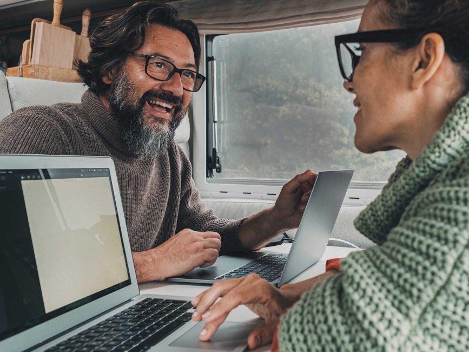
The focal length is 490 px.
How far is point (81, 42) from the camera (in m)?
2.275
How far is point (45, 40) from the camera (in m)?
2.008
